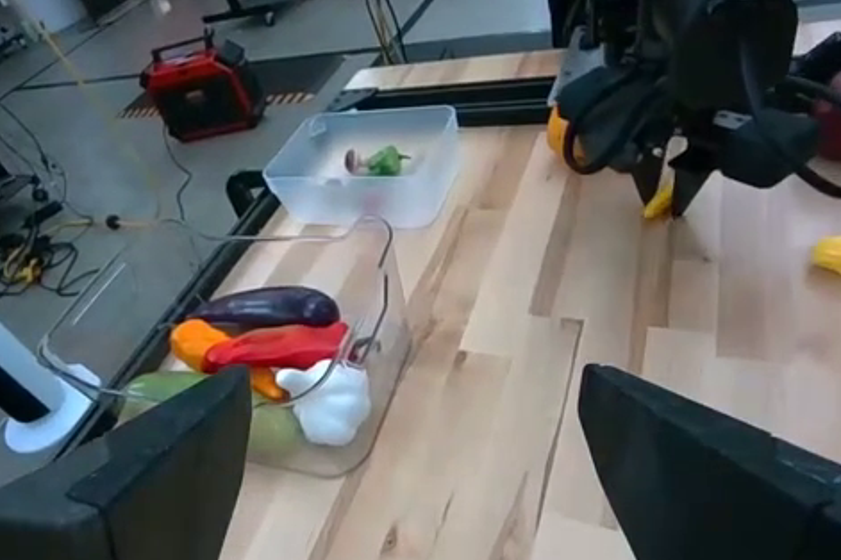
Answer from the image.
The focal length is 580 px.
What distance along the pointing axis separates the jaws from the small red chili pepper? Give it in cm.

30.3 centimetres.

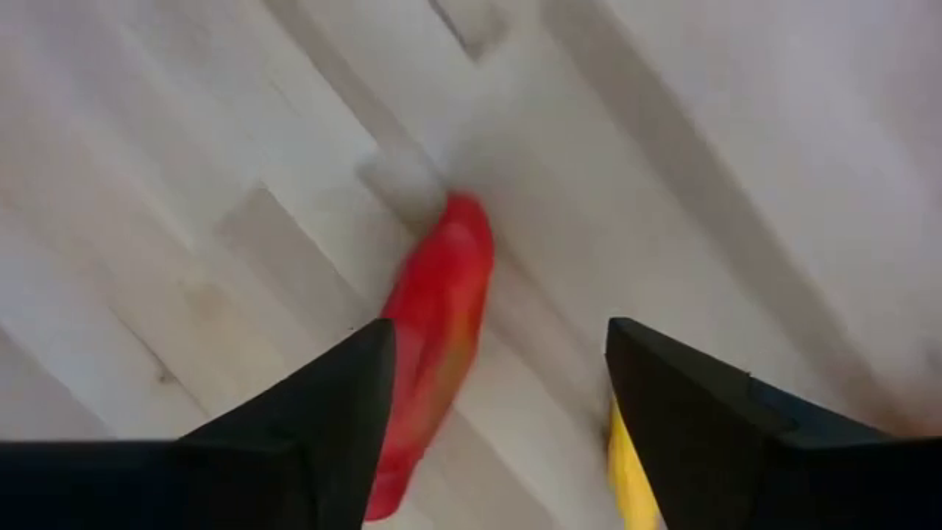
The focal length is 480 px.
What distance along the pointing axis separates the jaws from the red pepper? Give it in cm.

3.9 centimetres.

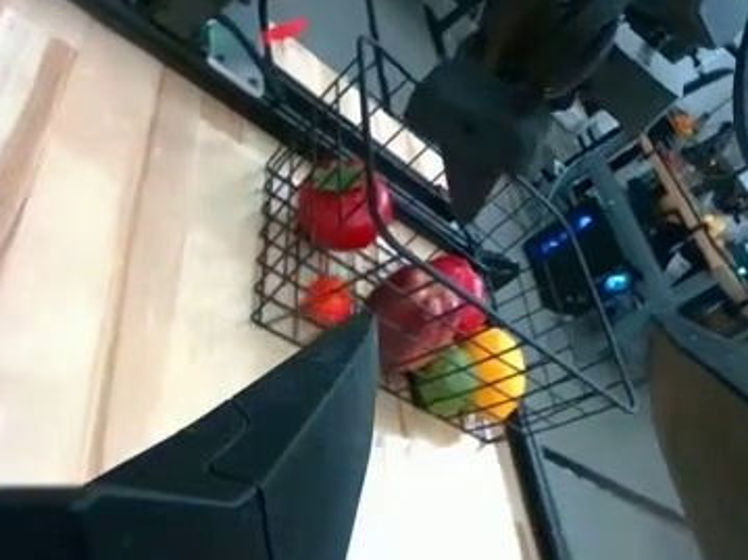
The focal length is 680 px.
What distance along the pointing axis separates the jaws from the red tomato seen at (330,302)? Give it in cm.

33.3 centimetres.

